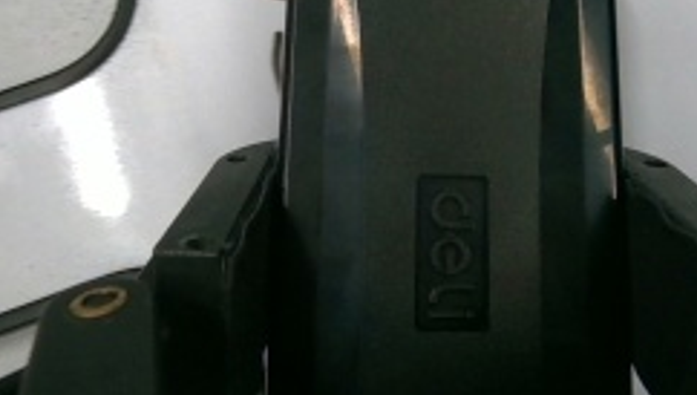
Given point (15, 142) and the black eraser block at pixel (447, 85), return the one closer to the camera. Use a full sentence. Between point (15, 142) and the black eraser block at pixel (447, 85), the one more in the foreground is the black eraser block at pixel (447, 85).
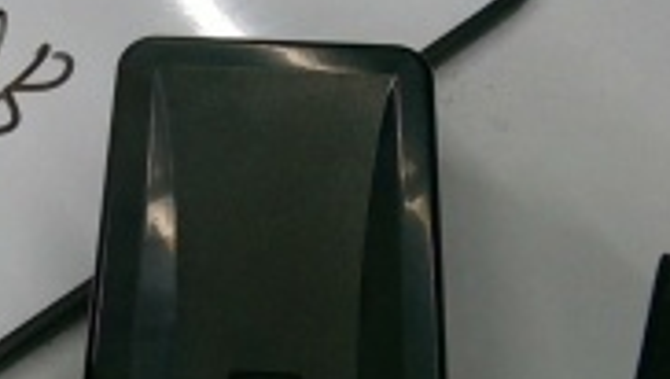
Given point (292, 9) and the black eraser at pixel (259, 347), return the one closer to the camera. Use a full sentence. Between point (292, 9) and the black eraser at pixel (259, 347), the one more in the foreground is the black eraser at pixel (259, 347).
